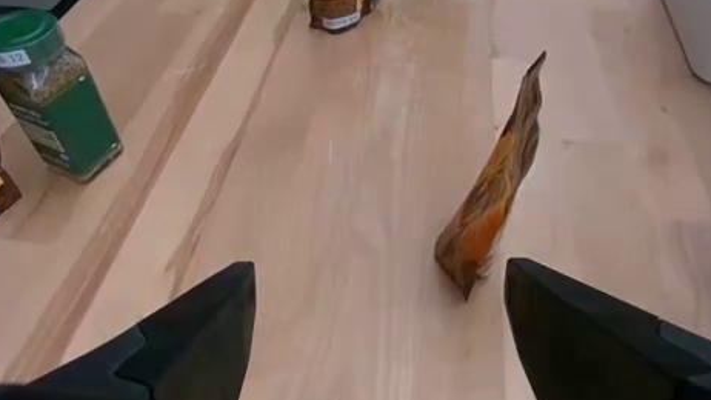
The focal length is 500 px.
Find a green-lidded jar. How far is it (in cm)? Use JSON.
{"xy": [39, 71], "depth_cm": 28.6}
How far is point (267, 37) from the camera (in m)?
0.461
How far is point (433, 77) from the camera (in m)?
0.418
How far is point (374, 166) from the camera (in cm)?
35.3
